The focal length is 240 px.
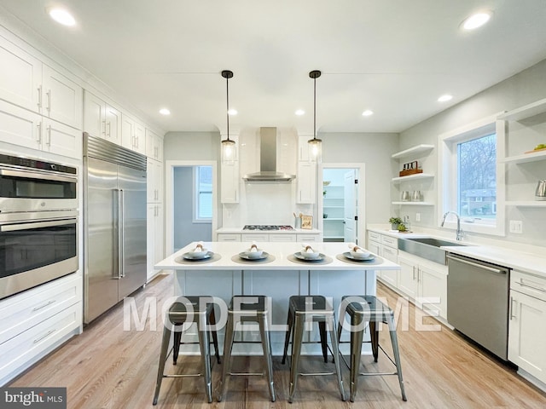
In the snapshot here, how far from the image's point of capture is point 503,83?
2.53 m

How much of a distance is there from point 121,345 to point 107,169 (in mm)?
1849

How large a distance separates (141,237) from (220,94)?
7.46ft

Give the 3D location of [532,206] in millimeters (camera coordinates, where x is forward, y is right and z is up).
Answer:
(2238, 2438, -20)

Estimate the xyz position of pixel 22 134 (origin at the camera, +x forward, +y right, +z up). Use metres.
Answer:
(1.80, -1.89, 0.53)

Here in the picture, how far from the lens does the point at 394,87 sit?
2.74 m

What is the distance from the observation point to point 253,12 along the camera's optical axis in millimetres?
1657

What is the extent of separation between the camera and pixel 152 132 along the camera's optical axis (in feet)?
13.1

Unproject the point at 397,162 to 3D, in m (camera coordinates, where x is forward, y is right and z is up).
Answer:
(4.57, 2.39, 0.81)

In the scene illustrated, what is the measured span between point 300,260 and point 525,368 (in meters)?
1.86

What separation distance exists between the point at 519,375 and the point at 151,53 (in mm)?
4037

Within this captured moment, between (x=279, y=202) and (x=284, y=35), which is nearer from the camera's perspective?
(x=284, y=35)

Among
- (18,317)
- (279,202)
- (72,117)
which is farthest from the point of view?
(279,202)

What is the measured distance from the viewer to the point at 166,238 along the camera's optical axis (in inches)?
175

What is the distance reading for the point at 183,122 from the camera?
3955 mm

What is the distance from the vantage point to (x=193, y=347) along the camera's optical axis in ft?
6.94

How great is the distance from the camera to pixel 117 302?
2.91m

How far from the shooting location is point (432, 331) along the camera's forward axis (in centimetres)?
253

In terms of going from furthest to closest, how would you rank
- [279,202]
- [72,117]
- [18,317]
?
[279,202] → [72,117] → [18,317]

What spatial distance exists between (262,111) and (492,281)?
321 centimetres

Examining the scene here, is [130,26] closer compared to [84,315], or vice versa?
[130,26]

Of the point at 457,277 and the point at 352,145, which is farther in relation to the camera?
the point at 352,145

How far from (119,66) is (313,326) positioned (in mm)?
3077
